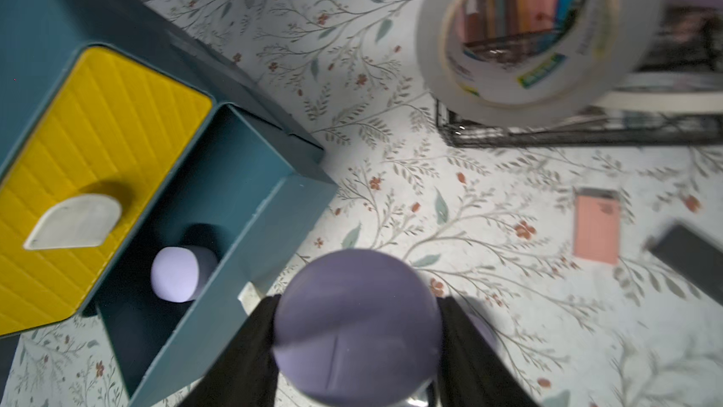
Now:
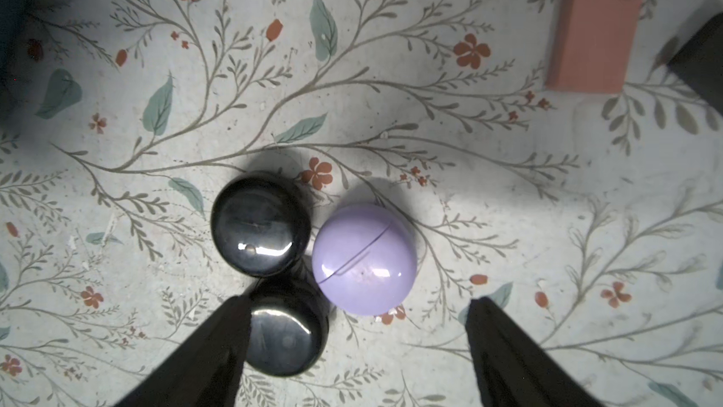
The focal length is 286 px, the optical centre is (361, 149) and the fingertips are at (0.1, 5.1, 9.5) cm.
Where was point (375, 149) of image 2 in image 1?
[469, 278]
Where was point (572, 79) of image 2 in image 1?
[587, 252]
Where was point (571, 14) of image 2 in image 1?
[578, 218]
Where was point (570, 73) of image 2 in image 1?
[585, 249]
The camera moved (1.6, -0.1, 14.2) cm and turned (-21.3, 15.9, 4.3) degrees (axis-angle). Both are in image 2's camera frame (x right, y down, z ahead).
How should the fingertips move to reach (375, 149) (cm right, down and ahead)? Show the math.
Same point in image 1: (469, 278)
Lens distortion: small
Corrected for the turn = (469, 278) rotated by (21.3, -15.9, -4.3) degrees = (384, 155)
Parallax in x = 384 − 375 = 9 px, too small to triangulate
Depth by eye ≈ 14.0 cm
Right of the camera = (x − centre x) × depth / focal length = (375 − 361) × 14.0 / 286 = 0.7 cm
Down from the camera = (y − centre y) × depth / focal length = (149 − 149) × 14.0 / 286 = 0.0 cm
From the fingertips = (right, down, depth) − fingertips = (0.7, 0.0, 14.0) − (0.1, 5.1, 9.5) = (0.6, -5.1, 4.5) cm
Between the fingers? no
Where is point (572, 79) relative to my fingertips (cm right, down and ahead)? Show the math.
Same point in image 1: (587, 252)
Lens distortion: small
Corrected for the turn = (587, 252) rotated by (21.3, -15.9, -4.3) degrees = (474, 123)
Parallax in x = 474 − 572 = -98 px
Pixels from centre = 474 − 361 = 113 px
Depth = (focal length × move right − pixels from centre × move ahead) / parallax = (286 × 1.6 − 113 × 14.2) / (-98) = (457.6 − 1604.6) / (-98) = -1147 / (-98) = 11.7 cm
Right of the camera ≈ 8.7 cm
Down from the camera ≈ -2.6 cm
From the fingertips = (right, down, depth) − fingertips = (8.7, -2.6, 11.7) − (0.1, 5.1, 9.5) = (8.6, -7.7, 2.2) cm
Between the fingers? no
